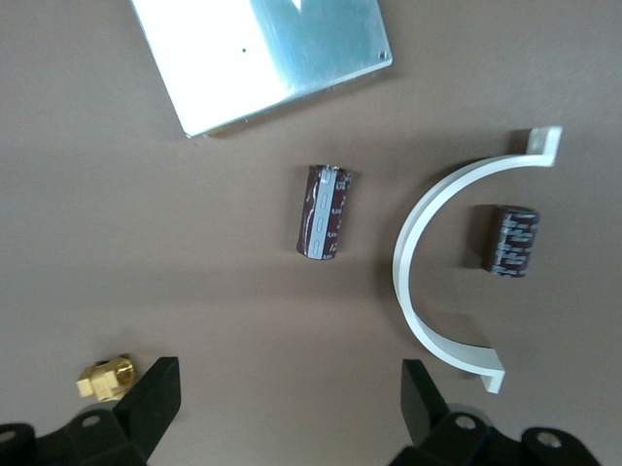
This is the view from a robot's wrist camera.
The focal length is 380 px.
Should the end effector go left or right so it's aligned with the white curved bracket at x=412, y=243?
Right
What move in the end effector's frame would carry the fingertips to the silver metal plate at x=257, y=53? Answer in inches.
Left by 0.9 in, up by 6.4 in, forward by 2.6 in
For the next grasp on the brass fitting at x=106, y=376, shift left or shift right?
Left
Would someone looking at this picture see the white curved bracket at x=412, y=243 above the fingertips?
Yep
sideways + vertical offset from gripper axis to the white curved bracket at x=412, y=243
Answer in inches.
Right by 3.1 in, up by 2.0 in
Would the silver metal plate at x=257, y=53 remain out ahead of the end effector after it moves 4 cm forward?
Yep
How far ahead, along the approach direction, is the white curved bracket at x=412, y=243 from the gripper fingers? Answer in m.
0.099 m
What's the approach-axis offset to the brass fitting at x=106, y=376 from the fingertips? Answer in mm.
130 mm
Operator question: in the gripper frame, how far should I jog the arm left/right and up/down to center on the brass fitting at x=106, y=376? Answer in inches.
Left by 6.2 in, down by 2.4 in
